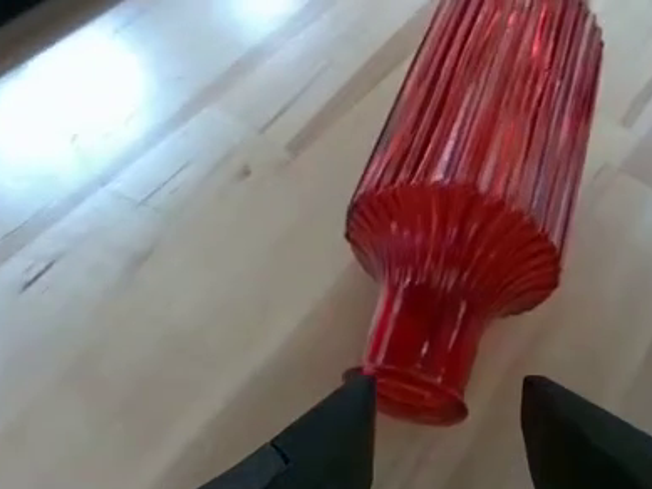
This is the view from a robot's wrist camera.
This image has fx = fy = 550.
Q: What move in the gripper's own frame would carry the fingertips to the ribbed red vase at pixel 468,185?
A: right 0.3 centimetres; up 4.0 centimetres; forward 2.0 centimetres
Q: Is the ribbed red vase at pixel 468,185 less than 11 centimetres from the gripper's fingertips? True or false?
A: true
